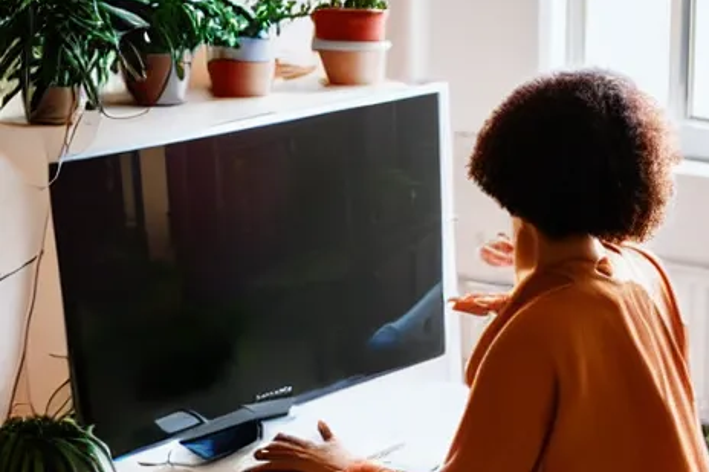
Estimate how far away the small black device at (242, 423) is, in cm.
264.9
